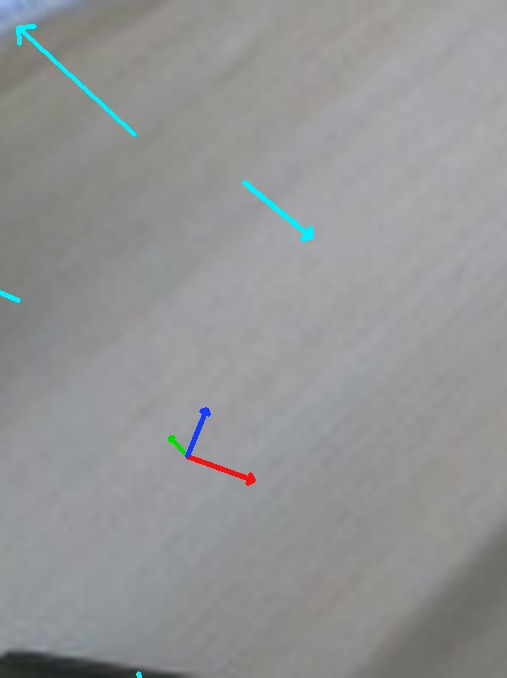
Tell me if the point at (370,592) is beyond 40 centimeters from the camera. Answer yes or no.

No.

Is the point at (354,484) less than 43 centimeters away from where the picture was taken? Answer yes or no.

Yes.

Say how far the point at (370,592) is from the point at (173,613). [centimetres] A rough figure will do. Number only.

3

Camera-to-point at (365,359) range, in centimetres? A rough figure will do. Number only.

17

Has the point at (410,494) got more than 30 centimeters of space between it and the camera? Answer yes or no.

No.

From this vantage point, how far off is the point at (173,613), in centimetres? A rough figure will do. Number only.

17

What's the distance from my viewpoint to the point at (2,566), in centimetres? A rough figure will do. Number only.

16

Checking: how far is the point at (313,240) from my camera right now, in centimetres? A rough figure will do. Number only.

17

